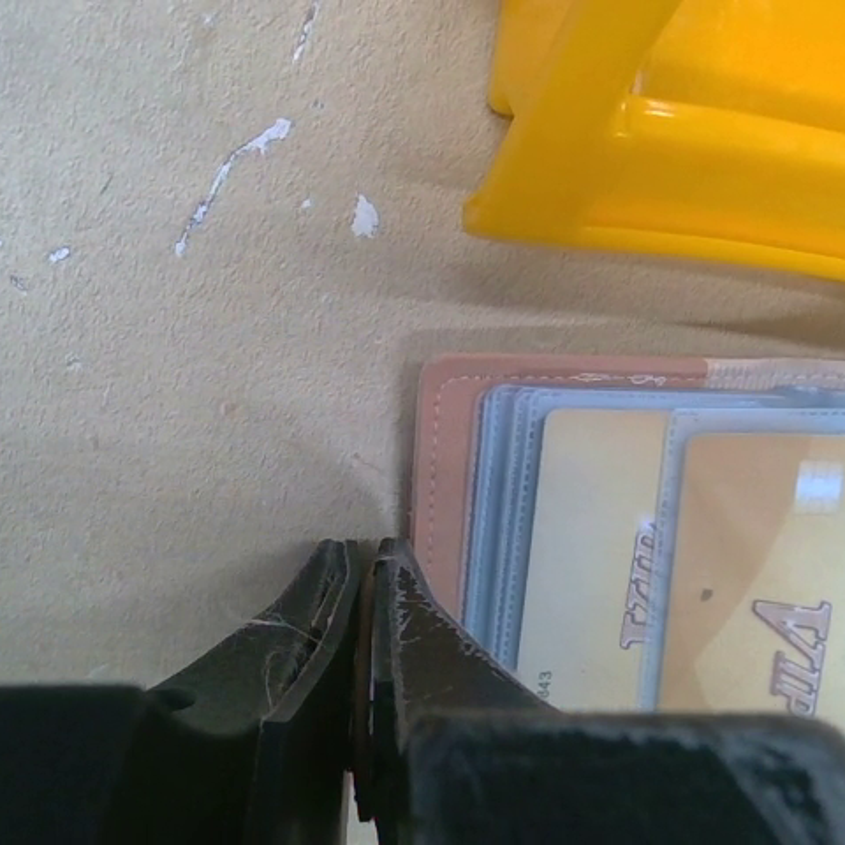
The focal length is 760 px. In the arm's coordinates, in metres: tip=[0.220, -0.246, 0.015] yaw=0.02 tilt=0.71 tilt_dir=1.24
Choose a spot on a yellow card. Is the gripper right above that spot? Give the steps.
Yellow card: at (817, 520)
Going straight down, the gripper lands at: (361, 548)
Error right in the image ≈ 0.083 m
Error up in the image ≈ 0.007 m
Image right, in the arm's axes = (cos(yaw), sin(yaw)) = (cos(0.02), sin(0.02)) = (1.000, 0.020)
Image up, in the arm's axes = (-sin(yaw), cos(yaw)) = (-0.020, 1.000)
Move = error right × image right + error up × image up = 0.083 × (1.000, 0.020) + 0.007 × (-0.020, 1.000) = (0.083, 0.009) m
Target = tip + move = (0.220, -0.246) + (0.083, 0.009) = (0.303, -0.237) m
Length of the move = √(0.083² + 0.009²) = 0.083 m
Lined up (within 0.02 m)? 0.083 ≥ 0.02, so no
